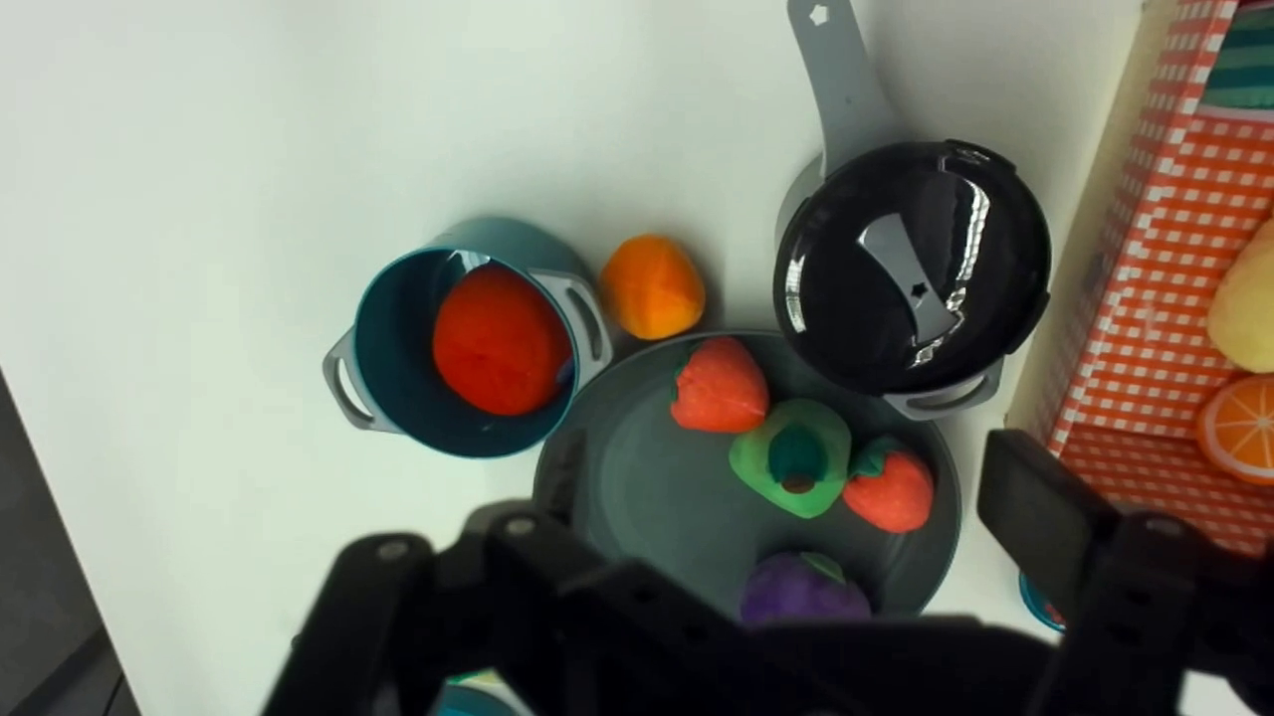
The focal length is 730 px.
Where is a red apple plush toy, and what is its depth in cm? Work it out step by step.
Pixel: (887, 493)
Edge pixels: (867, 520), (915, 455)
Size in pixels = √((915 − 867)² + (520 − 455)²) = 81 px
Real size ≈ 4.4 cm
Distance from the camera = focal length × real size / size in pixels = 730 × 4.4 / 81 = 39.7 cm
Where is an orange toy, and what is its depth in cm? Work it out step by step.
Pixel: (652, 284)
Edge pixels: (627, 241), (674, 334)
Size in pixels = √((674 − 627)² + (334 − 241)²) = 104 px
Real size ≈ 5.5 cm
Distance from the camera = focal length × real size / size in pixels = 730 × 5.5 / 104 = 38.6 cm
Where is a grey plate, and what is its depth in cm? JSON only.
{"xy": [634, 475], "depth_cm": 46.8}
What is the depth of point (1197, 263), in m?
0.367
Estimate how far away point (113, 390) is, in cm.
49.2
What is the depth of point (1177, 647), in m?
0.083
